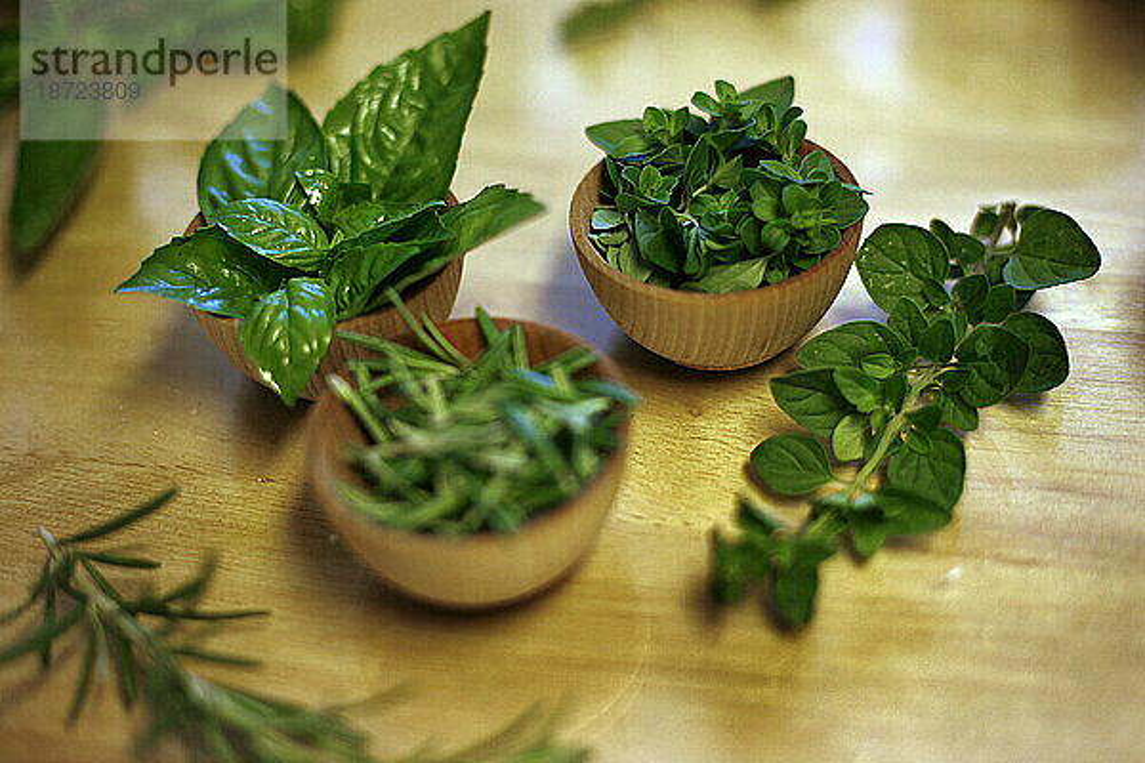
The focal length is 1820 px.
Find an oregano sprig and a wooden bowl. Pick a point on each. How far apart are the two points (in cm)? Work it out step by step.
Oregano sprig: pixel (903, 393), depth ≈ 40.1 cm
Wooden bowl: pixel (476, 552), depth ≈ 34.7 cm
Difference in the image plane ≈ 9.6 cm
Depth difference = 40.1 - 34.7 = 5.4 cm
Total distance = √(difference in the image plane² + depth difference²) = √(9.6² + 5.4²) = 11.0 cm
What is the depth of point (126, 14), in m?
0.533
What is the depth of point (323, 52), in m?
0.546
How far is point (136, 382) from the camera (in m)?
0.446
